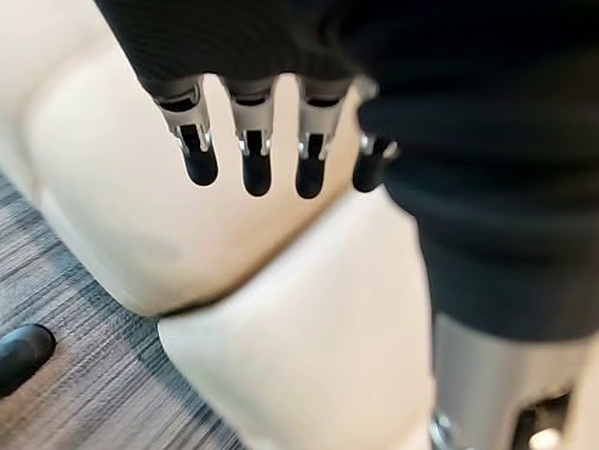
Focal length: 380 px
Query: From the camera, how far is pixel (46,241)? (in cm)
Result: ~59.9 cm.
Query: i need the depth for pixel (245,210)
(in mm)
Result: ~320 mm.
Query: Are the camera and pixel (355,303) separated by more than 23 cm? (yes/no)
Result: Yes.
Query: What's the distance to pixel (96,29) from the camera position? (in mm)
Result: ~286 mm.
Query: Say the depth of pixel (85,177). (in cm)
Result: ~29.3 cm.
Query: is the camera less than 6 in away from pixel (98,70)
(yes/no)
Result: No.
